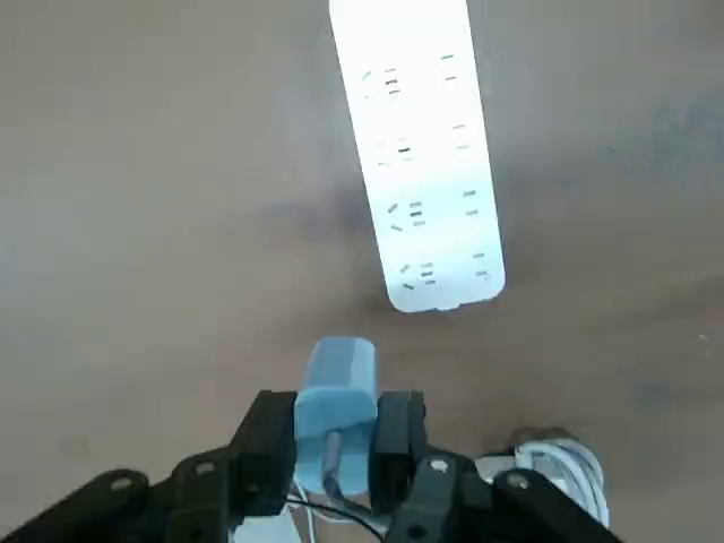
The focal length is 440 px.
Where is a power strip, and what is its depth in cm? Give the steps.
Location: (403, 50)
Edges: (360, 159), (485, 140)
Span in pixels = √((485 - 360)² + (159 - 140)²) = 126 px
Actual span ≈ 8.0 cm
Depth = focal length · actual span / span in pixels = 440 · 8.0 / 126 = 27.9 cm
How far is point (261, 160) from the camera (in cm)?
30.9
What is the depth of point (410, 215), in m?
0.289
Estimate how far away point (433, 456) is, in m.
0.107
